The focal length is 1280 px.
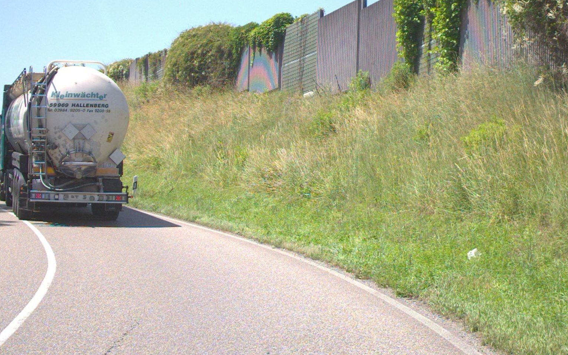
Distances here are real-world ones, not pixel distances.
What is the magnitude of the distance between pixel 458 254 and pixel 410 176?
7.81 m

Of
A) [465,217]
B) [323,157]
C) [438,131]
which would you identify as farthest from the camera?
[323,157]

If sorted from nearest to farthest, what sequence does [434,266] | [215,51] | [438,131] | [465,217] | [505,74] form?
[434,266]
[465,217]
[438,131]
[505,74]
[215,51]

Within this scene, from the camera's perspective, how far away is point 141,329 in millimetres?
11445

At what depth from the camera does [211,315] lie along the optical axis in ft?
41.1

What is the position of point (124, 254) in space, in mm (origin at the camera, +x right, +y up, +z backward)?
(-2556, -1228, -20466)

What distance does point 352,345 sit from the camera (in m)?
10.6

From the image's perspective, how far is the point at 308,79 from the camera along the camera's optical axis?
176 feet

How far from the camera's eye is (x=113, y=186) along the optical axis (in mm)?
30197

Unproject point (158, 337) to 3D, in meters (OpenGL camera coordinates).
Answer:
(-1.06, -1.35, -10.87)

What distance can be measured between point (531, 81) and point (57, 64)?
10.9m

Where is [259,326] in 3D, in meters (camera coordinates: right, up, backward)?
(-0.22, -1.35, -11.72)

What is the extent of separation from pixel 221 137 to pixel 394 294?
114 feet

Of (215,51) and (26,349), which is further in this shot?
(215,51)

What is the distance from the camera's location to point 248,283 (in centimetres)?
1590

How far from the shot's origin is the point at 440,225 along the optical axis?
21.5 meters

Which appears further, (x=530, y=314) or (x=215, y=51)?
(x=215, y=51)

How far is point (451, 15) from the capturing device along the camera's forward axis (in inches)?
1435

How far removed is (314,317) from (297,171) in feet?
72.9

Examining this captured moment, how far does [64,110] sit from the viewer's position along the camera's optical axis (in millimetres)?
29506

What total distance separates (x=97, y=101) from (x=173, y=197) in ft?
40.1

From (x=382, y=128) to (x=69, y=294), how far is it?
18.6 m

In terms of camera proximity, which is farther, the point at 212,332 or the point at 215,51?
the point at 215,51
